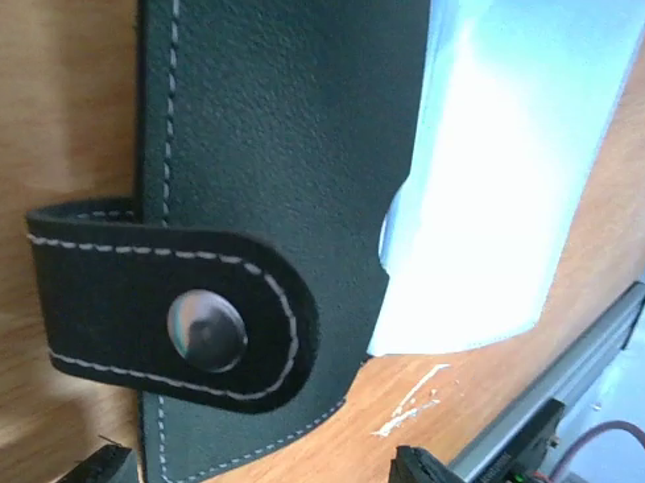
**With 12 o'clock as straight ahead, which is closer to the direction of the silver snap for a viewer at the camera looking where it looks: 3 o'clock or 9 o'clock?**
9 o'clock

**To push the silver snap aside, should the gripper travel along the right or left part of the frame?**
left

